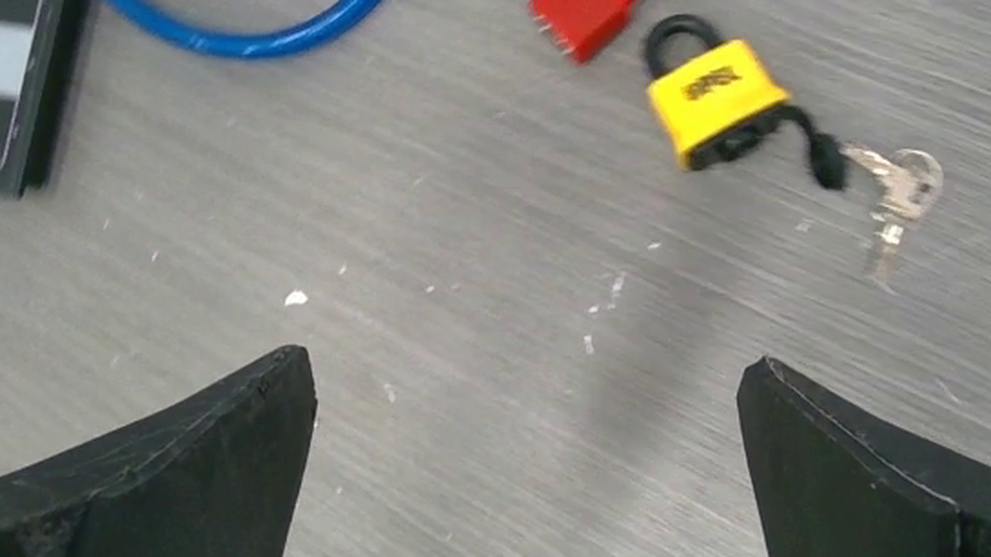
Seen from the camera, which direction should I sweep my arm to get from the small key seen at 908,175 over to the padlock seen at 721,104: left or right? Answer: left
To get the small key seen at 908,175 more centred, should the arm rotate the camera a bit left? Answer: no
